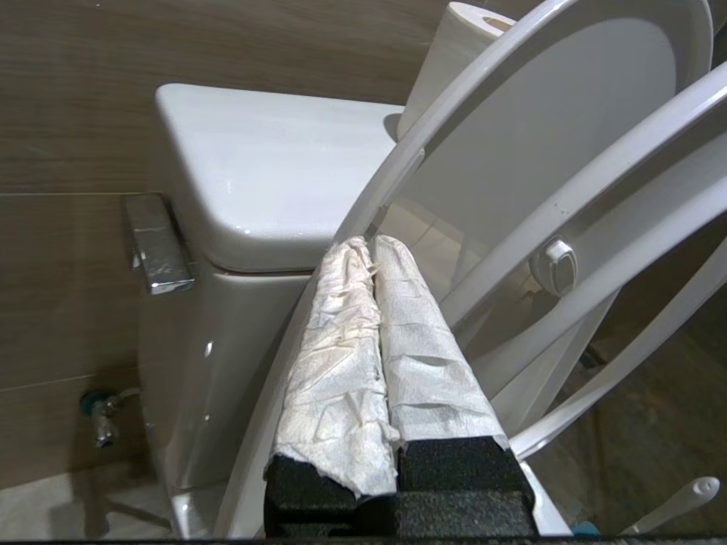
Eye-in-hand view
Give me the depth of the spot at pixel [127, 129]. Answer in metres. 0.460
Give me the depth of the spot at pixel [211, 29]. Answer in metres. 0.441
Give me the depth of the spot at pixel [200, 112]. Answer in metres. 0.336
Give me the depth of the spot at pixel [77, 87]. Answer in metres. 0.415
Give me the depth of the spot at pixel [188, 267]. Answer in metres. 0.289
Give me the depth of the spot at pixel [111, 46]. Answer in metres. 0.410
